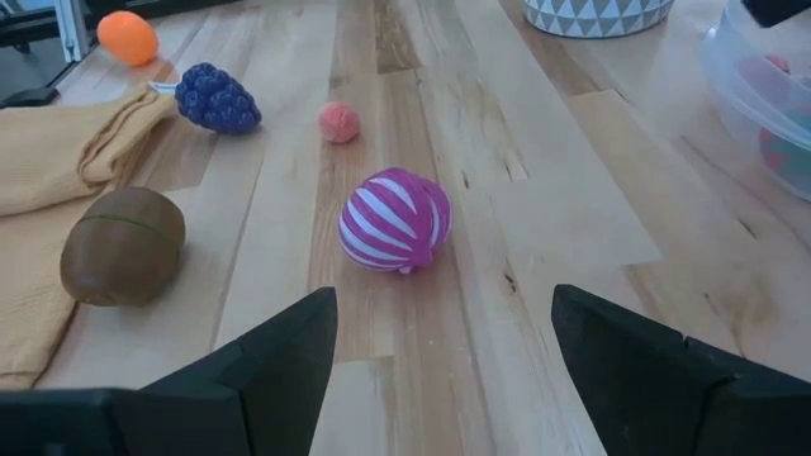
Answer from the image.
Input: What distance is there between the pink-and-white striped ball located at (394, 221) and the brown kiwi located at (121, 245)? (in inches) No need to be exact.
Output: 5 inches
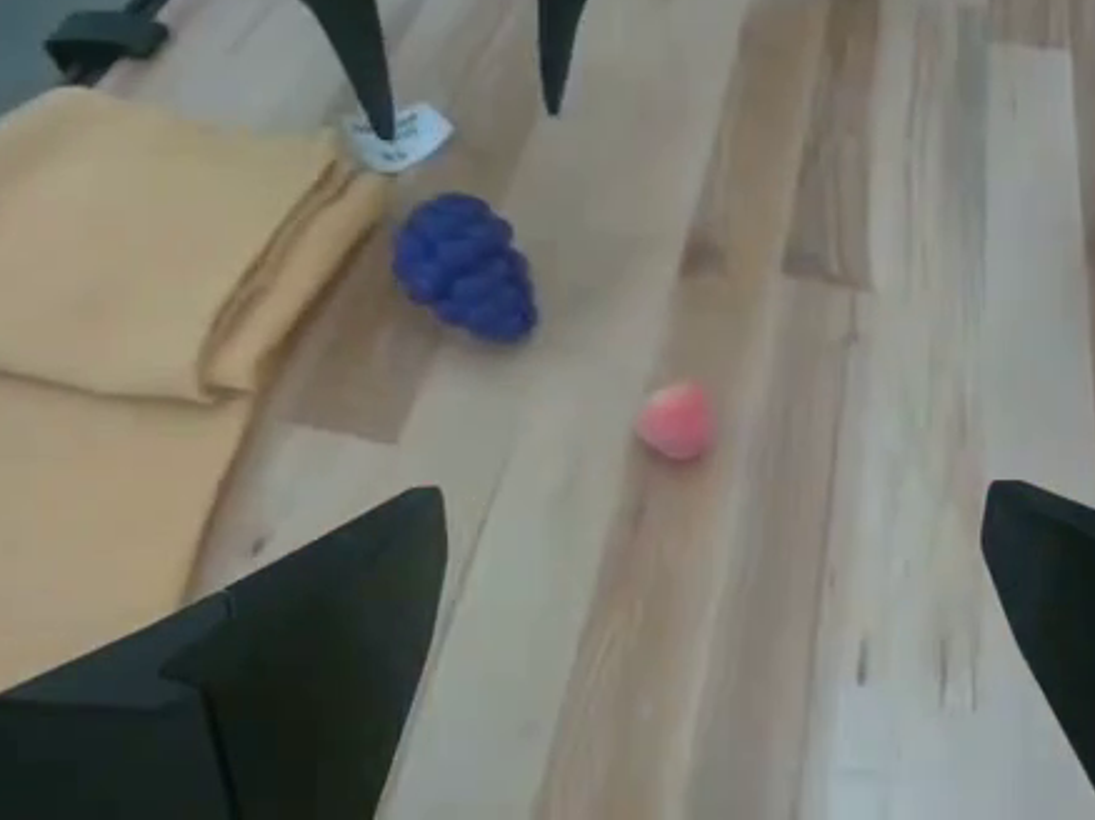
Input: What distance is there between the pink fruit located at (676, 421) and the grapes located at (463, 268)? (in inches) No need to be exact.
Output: 4 inches
